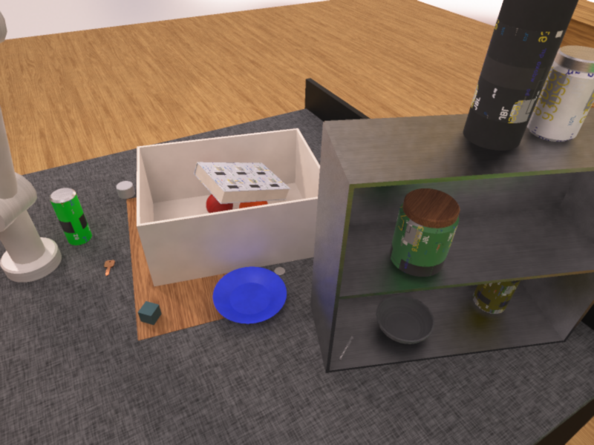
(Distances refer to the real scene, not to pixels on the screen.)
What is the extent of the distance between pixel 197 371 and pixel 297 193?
22.24 inches

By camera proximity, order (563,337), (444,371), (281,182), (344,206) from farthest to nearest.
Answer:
1. (281,182)
2. (563,337)
3. (444,371)
4. (344,206)

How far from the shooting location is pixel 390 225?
759 mm

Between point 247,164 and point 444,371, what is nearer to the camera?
point 444,371

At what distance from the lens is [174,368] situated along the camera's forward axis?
2.520 ft

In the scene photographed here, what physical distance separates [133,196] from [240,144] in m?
0.33

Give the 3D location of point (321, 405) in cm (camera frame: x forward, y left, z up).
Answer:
(72.2, -4.1, -30.9)

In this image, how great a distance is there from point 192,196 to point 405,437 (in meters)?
0.77

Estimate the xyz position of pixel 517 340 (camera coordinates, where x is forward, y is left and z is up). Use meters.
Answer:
(0.822, -0.423, -0.228)

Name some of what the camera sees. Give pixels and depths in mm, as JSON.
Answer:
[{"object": "block", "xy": [149, 313], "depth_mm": 822}, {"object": "cylinder", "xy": [125, 190], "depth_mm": 1122}, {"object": "jar", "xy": [565, 95], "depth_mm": 546}]

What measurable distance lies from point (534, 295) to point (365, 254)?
0.44m

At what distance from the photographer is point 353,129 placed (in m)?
0.60

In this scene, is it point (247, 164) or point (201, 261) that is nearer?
point (201, 261)

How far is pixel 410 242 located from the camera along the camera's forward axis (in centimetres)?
62.7

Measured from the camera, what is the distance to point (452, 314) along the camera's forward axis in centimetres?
86.7

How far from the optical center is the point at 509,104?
1.730 feet

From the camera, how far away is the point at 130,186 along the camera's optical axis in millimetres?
1132

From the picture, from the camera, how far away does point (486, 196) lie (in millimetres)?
762
